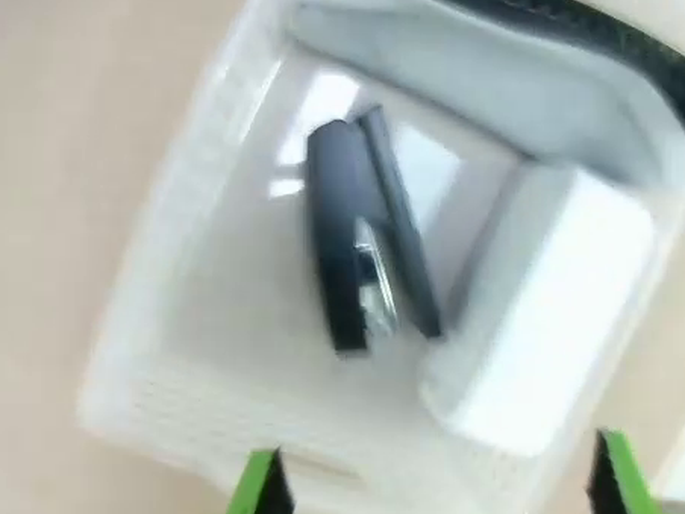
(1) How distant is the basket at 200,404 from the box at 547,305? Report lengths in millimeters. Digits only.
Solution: 170
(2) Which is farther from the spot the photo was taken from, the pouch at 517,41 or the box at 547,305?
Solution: box
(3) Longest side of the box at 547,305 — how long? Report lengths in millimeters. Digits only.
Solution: 129
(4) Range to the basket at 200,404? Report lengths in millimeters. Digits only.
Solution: 255
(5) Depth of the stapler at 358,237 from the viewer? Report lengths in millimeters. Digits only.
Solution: 250
